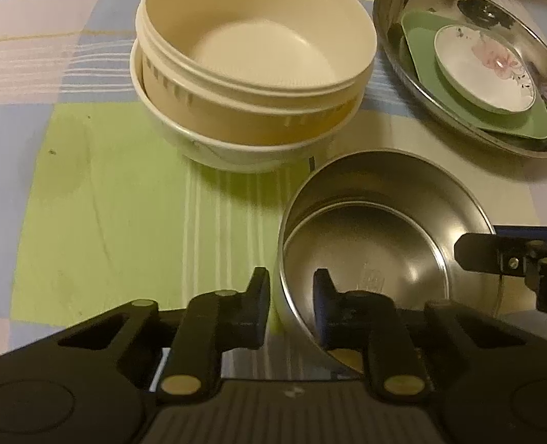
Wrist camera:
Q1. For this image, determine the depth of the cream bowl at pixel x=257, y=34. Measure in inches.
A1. 8.3 in

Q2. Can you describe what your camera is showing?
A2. My black gripper is over a patterned cloth with a shiny metal container, a stack of cream bowls, and a metal bowl holding a green item and a small flowered dish.

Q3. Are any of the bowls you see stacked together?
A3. Yes, some of the bowls are stacked together.

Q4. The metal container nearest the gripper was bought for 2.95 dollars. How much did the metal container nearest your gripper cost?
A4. It cost 2.95 dollars.

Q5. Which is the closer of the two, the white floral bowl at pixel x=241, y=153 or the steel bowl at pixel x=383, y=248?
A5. The white floral bowl

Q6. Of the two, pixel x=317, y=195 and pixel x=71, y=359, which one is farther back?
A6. Pixel x=317, y=195

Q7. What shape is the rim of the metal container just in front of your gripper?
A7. Its rim is round.

